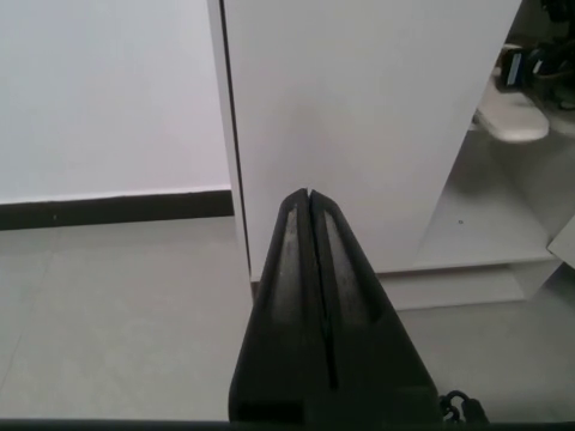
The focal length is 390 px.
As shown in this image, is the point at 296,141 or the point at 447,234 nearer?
the point at 296,141

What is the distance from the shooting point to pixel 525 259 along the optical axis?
540 millimetres

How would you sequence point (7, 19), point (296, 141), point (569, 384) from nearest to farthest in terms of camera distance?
point (296, 141), point (7, 19), point (569, 384)

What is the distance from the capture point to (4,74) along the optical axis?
506 mm

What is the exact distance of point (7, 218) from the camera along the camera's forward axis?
25.90 inches

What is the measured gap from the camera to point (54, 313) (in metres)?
0.598

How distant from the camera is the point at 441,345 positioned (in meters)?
0.592

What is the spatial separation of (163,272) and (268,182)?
353mm

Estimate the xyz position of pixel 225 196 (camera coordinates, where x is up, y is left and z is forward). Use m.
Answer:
(0.033, 0.110, 0.683)

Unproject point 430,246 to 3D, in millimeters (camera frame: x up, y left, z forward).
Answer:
(-42, -196, 545)

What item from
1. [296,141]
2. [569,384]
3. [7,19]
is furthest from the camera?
[569,384]

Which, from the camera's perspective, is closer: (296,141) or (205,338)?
(296,141)

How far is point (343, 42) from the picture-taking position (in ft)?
0.940

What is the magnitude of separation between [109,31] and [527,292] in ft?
2.369

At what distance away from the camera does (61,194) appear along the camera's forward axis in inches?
25.56

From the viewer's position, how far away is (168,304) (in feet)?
2.003

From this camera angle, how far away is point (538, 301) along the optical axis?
2.100ft

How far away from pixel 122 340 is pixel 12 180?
0.323 m

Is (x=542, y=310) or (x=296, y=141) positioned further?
(x=542, y=310)

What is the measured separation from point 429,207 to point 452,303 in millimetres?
269

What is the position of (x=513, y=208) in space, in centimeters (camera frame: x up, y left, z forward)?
(1.0, -33.4, 58.8)

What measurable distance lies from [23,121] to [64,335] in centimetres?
32.4

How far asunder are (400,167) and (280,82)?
0.493 feet
